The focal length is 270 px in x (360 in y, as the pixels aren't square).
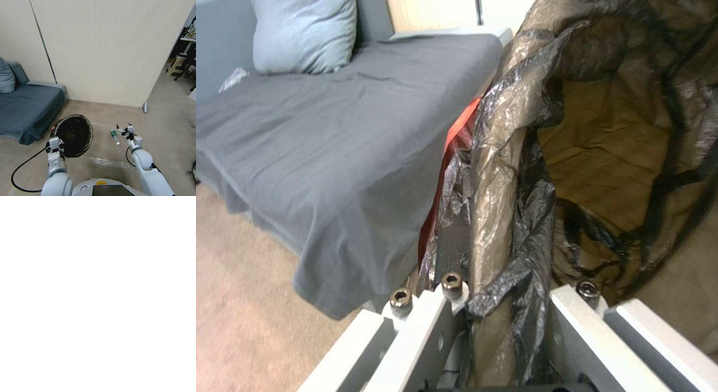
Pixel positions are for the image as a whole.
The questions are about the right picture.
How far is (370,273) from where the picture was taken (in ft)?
1.522

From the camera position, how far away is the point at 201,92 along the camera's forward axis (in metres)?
1.104

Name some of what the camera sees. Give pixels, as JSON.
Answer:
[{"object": "black bag liner", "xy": [517, 180]}]

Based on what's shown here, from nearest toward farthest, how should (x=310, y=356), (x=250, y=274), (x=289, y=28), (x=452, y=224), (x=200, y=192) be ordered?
(x=452, y=224)
(x=310, y=356)
(x=250, y=274)
(x=289, y=28)
(x=200, y=192)

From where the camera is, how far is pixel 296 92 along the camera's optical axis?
2.650 ft

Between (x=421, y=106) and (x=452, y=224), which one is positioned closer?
(x=452, y=224)

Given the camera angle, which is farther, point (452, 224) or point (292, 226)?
point (292, 226)

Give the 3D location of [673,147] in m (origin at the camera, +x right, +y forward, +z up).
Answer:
(0.142, 0.173, 0.024)

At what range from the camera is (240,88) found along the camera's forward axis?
101.4 cm

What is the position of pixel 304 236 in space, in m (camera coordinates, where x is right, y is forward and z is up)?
(-0.251, 0.439, -0.050)

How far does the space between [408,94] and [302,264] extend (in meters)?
0.349

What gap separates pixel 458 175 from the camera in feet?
0.473

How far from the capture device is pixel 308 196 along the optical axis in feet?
1.406

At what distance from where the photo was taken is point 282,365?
537mm

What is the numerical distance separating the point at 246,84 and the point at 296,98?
51.6cm

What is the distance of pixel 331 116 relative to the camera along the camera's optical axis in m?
0.617

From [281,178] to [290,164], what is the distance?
0.031 metres

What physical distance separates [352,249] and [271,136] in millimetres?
347
